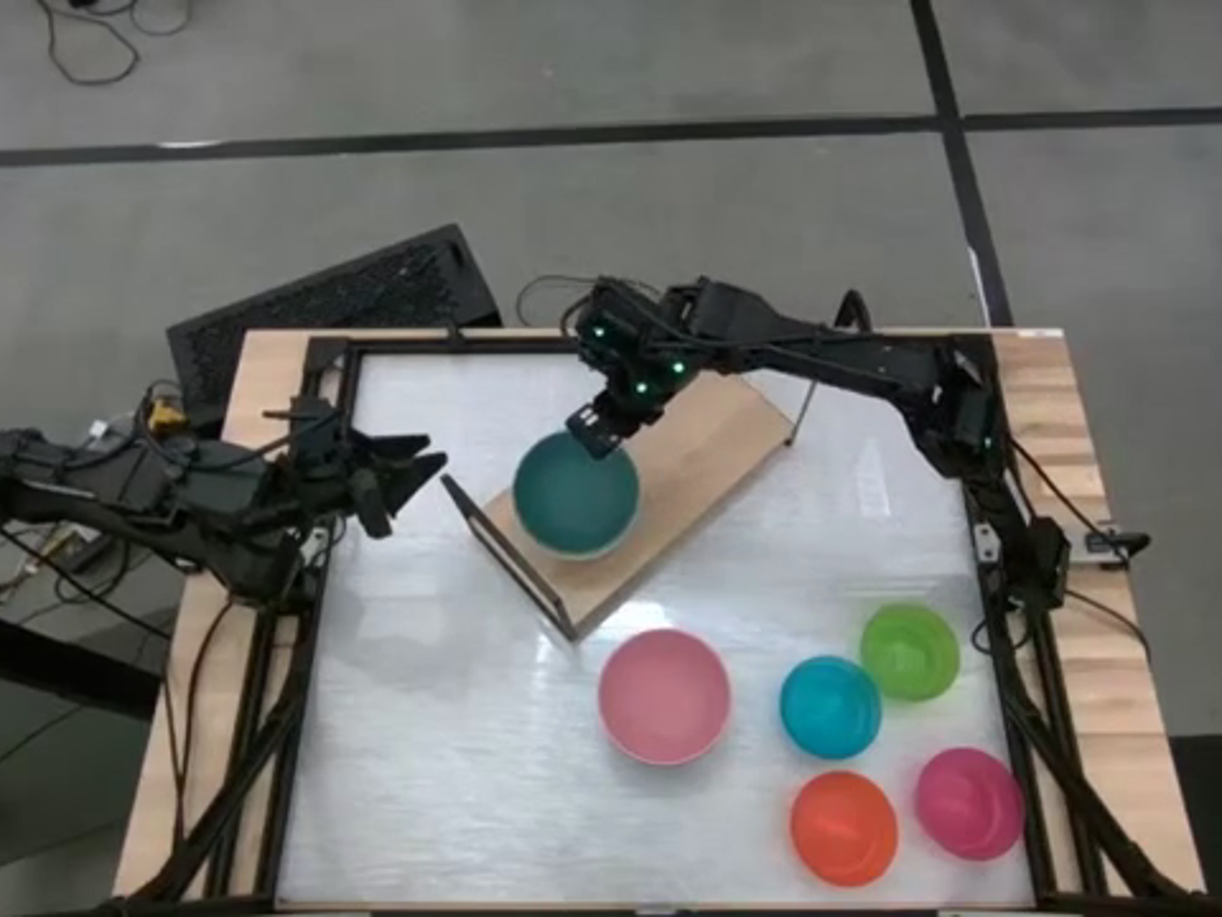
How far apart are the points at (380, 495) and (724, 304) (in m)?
0.346
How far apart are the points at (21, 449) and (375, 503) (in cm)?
35.0
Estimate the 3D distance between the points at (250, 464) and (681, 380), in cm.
40.0
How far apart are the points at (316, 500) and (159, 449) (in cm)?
13.6
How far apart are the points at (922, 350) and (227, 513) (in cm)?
59.8
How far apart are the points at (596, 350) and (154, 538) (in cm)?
51.6
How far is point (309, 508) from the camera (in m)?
0.728
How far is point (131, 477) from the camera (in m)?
0.691
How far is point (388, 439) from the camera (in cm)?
80.3
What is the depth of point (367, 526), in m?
0.694
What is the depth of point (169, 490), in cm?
69.0
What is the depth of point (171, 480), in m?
0.693
